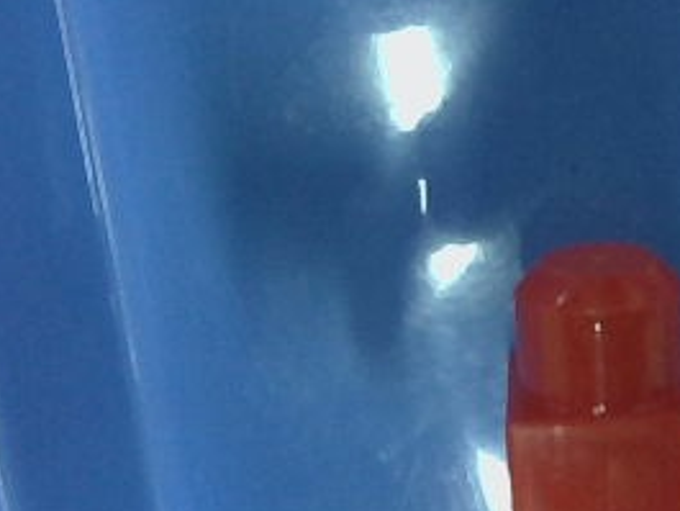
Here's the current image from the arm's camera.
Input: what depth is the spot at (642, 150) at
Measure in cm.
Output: ~19.1 centimeters
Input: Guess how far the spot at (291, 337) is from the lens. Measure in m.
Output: ~0.209 meters
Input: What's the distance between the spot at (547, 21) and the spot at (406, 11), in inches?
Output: ~0.9 inches
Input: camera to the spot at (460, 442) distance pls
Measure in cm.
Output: ~21.1 centimeters
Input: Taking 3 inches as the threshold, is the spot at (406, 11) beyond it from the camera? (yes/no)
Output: yes
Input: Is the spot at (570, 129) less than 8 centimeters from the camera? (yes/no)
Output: no
